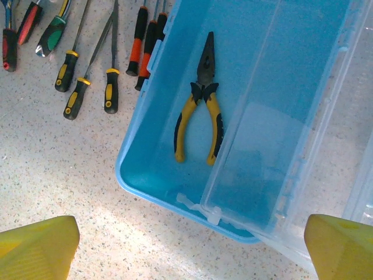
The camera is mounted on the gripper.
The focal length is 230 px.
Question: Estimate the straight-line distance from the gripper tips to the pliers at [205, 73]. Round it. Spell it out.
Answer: twenty-one centimetres

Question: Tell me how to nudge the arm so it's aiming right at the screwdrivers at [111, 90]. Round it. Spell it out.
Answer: left ten centimetres / up zero centimetres

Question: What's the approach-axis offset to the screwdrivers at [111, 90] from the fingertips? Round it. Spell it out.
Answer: twenty-three centimetres

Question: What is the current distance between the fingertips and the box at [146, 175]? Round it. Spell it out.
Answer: eighteen centimetres

